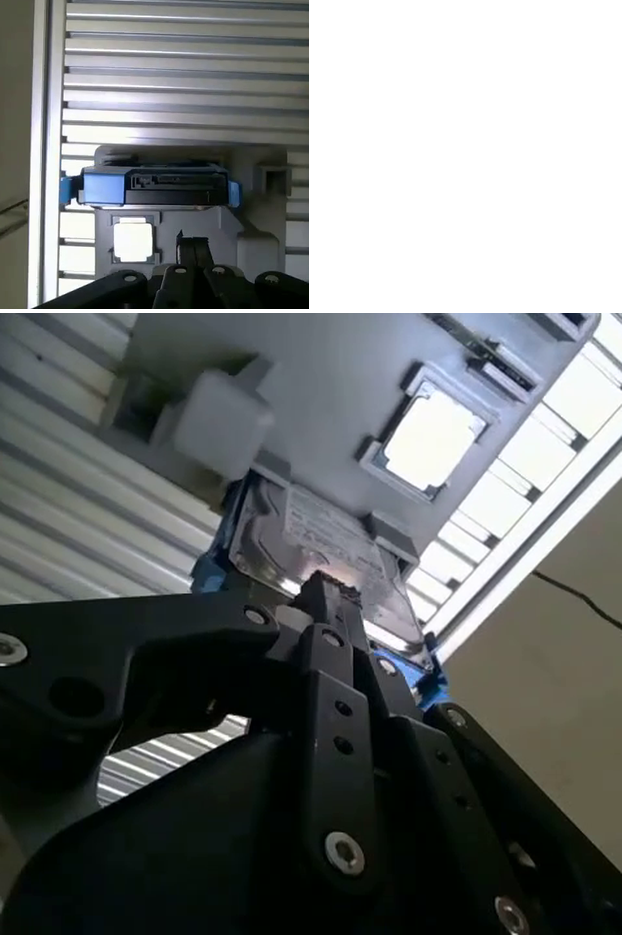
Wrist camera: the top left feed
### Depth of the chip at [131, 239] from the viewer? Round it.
approximately 34 cm

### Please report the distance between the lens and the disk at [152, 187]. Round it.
approximately 20 cm

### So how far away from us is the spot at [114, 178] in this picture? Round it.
approximately 20 cm

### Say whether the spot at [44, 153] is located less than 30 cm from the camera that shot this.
no

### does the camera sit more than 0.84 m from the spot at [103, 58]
no

